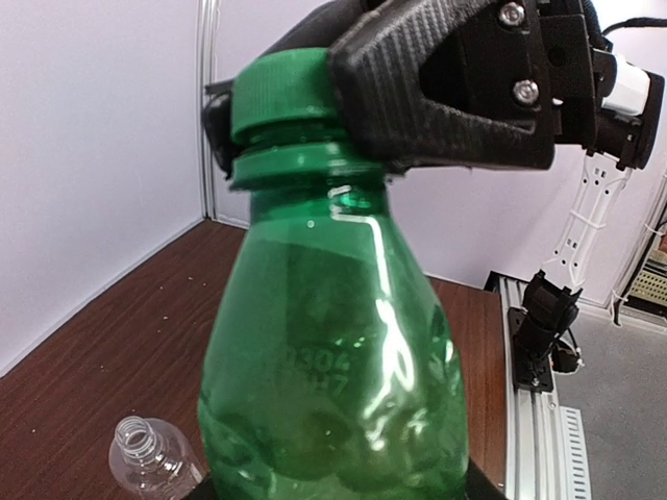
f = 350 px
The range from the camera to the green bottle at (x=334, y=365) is 5 cm.
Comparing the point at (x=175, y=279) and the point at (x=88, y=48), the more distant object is the point at (x=175, y=279).
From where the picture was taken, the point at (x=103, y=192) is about 53 cm away.
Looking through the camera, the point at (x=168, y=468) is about 20 cm away.
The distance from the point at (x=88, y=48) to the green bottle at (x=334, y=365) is 65 cm.
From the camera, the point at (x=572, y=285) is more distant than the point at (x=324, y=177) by 36 cm.
